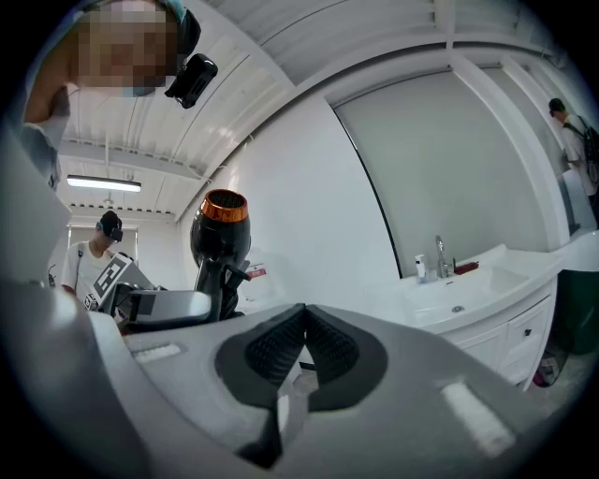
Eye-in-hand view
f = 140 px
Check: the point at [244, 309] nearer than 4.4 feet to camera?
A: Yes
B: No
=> A
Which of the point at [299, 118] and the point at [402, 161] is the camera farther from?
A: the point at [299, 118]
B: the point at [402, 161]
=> A
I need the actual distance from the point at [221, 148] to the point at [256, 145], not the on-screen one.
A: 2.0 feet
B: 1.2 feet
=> A
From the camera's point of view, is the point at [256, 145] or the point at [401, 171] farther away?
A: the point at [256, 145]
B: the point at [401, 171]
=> A
